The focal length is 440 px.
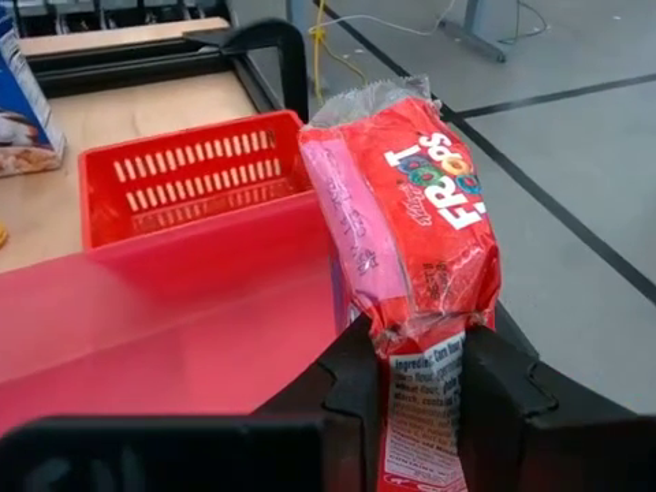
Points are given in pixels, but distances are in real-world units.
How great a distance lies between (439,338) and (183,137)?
0.29m

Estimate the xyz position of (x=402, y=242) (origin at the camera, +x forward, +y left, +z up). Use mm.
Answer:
(89, -15, 1)

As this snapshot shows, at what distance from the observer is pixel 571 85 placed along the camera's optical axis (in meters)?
2.33

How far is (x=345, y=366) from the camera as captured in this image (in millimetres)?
72

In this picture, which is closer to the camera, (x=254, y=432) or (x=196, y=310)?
(x=254, y=432)

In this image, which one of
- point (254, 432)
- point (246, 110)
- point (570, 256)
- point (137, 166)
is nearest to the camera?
point (254, 432)

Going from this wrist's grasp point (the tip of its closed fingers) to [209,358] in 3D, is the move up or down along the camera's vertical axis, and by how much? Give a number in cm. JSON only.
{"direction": "down", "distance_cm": 4.5}

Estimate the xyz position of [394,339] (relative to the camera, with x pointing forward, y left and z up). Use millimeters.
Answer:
(82, -12, -17)

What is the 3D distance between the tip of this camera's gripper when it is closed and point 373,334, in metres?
0.03

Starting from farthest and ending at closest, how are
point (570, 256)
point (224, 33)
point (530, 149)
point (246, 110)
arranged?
point (530, 149), point (570, 256), point (224, 33), point (246, 110)

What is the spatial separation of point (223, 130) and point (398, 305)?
0.28 meters

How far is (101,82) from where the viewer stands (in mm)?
492

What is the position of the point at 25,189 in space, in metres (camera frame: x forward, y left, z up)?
(0.376, 0.243, 0.046)

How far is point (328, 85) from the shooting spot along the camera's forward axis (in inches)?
94.71

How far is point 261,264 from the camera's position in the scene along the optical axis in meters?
0.27

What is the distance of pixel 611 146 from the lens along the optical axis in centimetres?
189.2

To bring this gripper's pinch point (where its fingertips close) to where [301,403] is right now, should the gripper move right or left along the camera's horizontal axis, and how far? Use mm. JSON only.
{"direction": "left", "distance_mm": 23}

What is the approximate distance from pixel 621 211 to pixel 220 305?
5.804 feet

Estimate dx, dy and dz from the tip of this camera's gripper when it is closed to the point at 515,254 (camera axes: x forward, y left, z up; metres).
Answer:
(1.334, -0.615, -0.011)

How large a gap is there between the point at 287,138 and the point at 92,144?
20.0 cm

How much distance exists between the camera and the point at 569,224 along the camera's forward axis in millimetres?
1539

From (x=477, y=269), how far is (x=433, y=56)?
2.86 metres

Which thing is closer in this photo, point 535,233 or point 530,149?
point 535,233

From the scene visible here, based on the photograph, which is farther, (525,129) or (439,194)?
(525,129)

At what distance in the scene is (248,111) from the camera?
0.46 metres

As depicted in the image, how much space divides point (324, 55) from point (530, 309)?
2.05 metres

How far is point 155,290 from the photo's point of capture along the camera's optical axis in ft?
0.83
